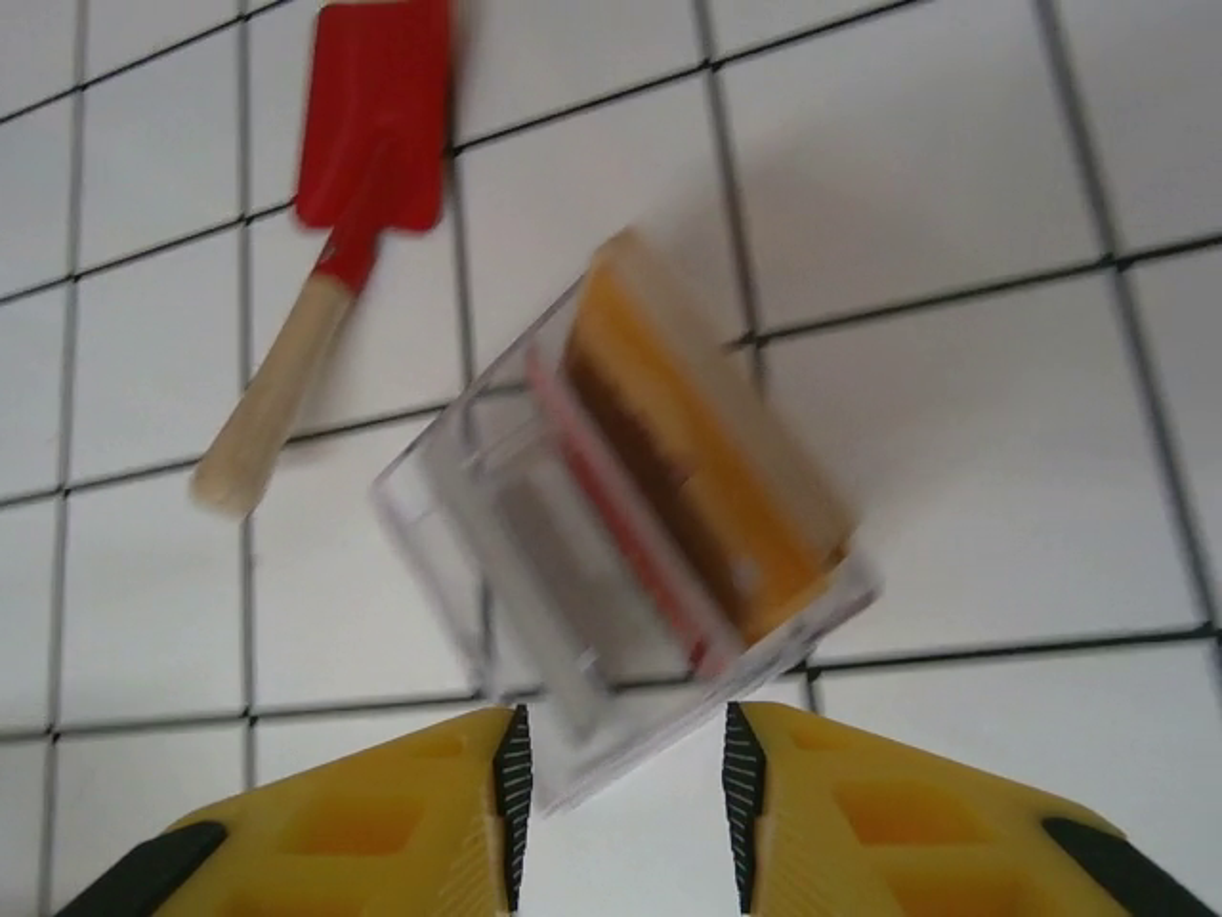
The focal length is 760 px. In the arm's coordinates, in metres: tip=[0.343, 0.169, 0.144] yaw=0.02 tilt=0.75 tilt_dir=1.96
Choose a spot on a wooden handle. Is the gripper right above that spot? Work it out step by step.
Wooden handle: pixel (231, 476)
Going straight down, the gripper lands at: (772, 682)
Offset right in the image ≈ -0.162 m
Offset up in the image ≈ 0.065 m
Image right, in the arm's axes = (cos(yaw), sin(yaw)) = (cos(0.02), sin(0.02)) = (1.000, 0.020)
Image up, in the arm's axes = (-sin(yaw), cos(yaw)) = (-0.020, 1.000)
Move = offset right × image right + offset up × image up = -0.162 × (1.000, 0.020) + 0.065 × (-0.020, 1.000) = (-0.163, 0.062) m
Goal = tip + move = (0.343, 0.169) + (-0.163, 0.062) = (0.180, 0.231) m
Length of the move = √((-0.163)² + 0.062²) = 0.174 m
Lined up (within 0.02 m)? 0.174 ≥ 0.02, so no
